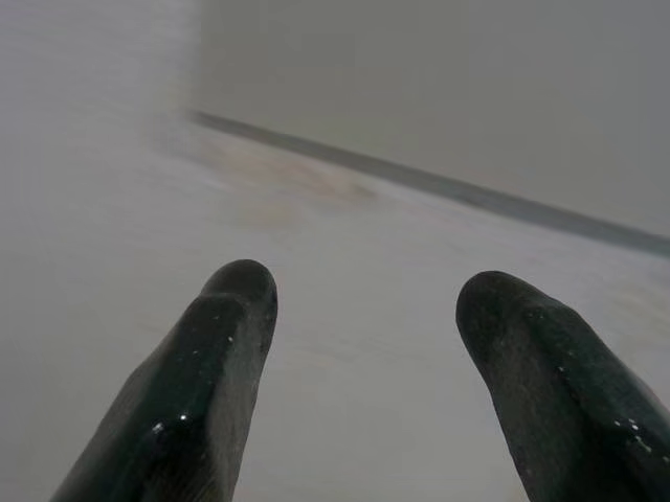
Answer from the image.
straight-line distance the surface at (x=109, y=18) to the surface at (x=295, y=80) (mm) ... 91
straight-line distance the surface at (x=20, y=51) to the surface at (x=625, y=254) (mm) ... 330
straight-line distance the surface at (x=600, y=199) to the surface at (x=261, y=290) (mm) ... 202
